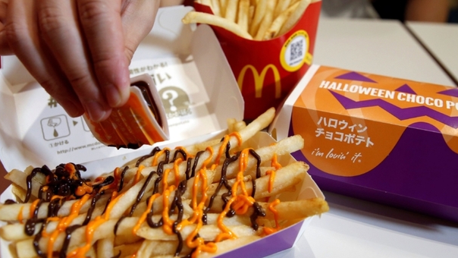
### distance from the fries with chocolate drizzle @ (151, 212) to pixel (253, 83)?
Roughly 11.7 cm

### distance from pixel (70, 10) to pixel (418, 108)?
Roughly 17.3 cm

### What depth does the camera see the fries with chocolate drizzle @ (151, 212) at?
Roughly 18.8 cm

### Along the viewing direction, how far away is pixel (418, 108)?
Roughly 22.6 cm

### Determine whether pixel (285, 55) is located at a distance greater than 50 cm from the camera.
No

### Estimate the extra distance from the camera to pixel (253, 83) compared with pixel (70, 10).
Roughly 9.8 cm

